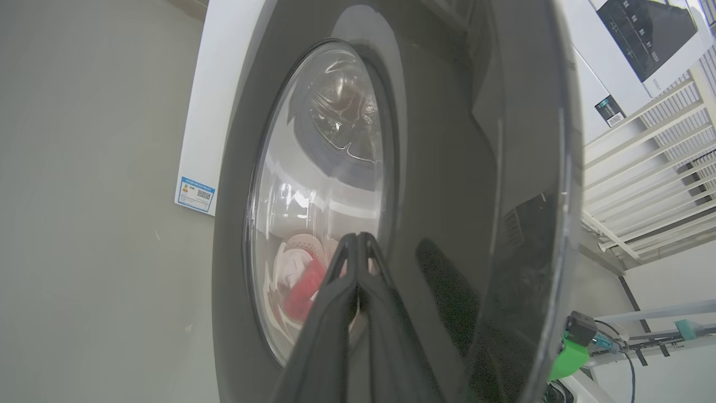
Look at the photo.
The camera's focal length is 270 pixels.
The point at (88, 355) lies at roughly 491 millimeters from the camera.
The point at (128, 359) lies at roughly 525 millimeters from the camera.
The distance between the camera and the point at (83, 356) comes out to 485 millimeters.
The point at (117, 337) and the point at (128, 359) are 52 millimeters apart.
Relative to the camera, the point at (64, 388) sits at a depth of 446 millimeters.
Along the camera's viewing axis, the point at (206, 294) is 687 millimeters out.
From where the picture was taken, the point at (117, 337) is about 534 millimeters away.
